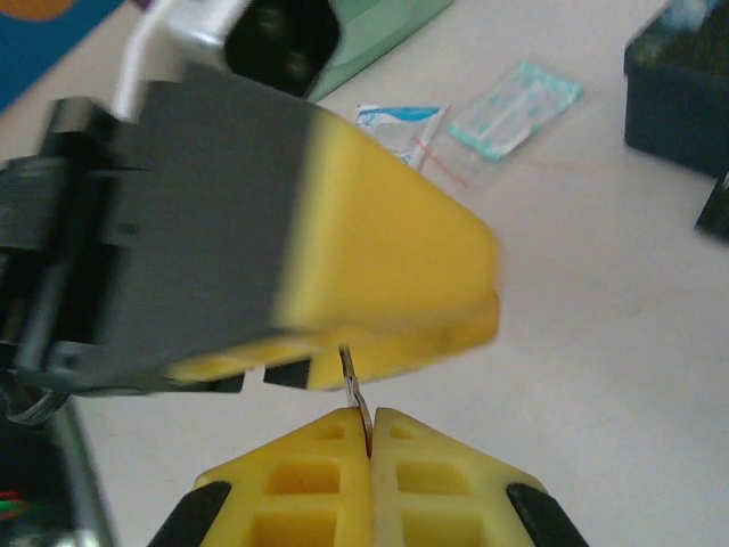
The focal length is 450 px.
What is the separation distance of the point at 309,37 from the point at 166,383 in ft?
0.374

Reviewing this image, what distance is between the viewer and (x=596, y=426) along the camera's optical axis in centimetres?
23.3

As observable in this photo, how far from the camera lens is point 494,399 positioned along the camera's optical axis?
0.260 m

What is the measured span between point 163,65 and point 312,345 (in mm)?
100

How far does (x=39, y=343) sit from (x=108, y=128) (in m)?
0.049

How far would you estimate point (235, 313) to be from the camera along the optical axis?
0.065 meters

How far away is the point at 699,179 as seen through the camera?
0.273m

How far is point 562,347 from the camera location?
0.850 ft

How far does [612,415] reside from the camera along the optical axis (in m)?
0.232

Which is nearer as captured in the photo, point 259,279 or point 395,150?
point 259,279

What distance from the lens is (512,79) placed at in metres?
0.376

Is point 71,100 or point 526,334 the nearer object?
point 71,100

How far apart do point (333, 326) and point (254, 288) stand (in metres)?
0.013

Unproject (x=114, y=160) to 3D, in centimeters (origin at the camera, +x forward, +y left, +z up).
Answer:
(10.0, 5.6, 2.5)

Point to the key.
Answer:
(355, 393)

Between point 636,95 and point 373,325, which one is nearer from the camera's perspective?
point 373,325

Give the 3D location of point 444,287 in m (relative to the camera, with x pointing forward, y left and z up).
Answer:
(0.072, -0.014, -0.003)

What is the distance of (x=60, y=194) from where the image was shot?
0.084 meters
